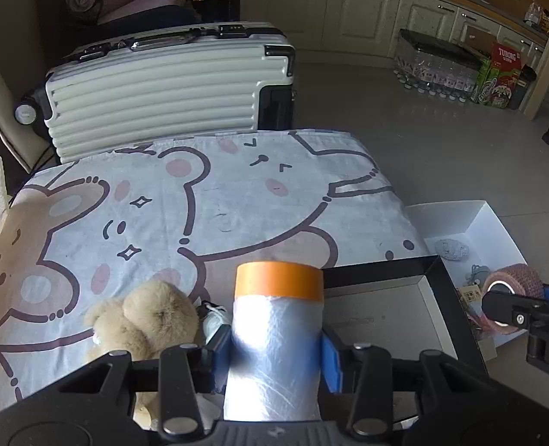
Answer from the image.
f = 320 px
1. How far into the scene is point (324, 12), counting from the camera?
1: 119 centimetres
2: 82 centimetres
1
2. How far into the scene is the orange-capped plastic roll @ (276, 331), counting from the camera?
1: 8 centimetres
2: 5 centimetres
3: 19 centimetres
4: 12 centimetres
4
3. How far into the scene is the tan plush toy @ (147, 322), counting from the camera?
1: 41 centimetres
2: 29 centimetres
3: 20 centimetres
2
4. How far into the scene is point (20, 328), counting from the camera?
1: 23 centimetres
2: 34 centimetres
3: 16 centimetres
2
5. How far into the scene is point (447, 103), counting from the camera?
1: 278 centimetres
2: 128 centimetres
2
6. How far into the scene is point (396, 225), counting from the camera?
1: 80 centimetres
2: 49 centimetres
2
7. In terms of distance from the camera, does point (33, 63) exceed point (541, 247)?
1: Yes
2: No
2
